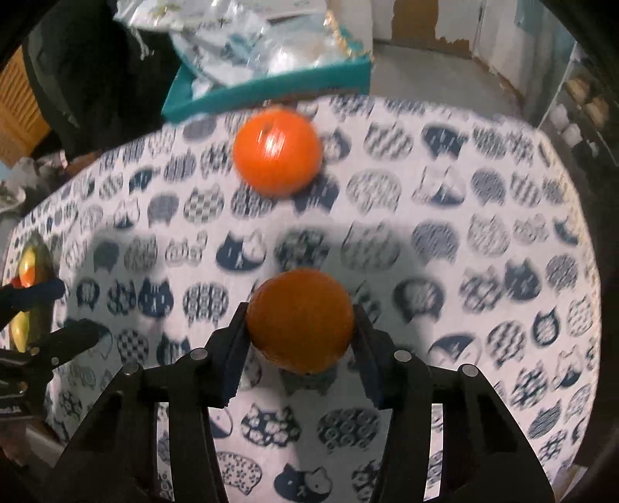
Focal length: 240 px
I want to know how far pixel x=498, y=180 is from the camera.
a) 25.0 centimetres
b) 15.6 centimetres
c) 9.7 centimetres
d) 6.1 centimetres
b) 15.6 centimetres
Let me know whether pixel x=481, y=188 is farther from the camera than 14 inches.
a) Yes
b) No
b) No
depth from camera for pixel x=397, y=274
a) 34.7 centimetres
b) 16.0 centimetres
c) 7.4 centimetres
b) 16.0 centimetres
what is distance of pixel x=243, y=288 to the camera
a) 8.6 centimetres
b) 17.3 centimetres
b) 17.3 centimetres
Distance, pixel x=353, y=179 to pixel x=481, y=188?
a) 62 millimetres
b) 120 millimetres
b) 120 millimetres
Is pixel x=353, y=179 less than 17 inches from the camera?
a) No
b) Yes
b) Yes
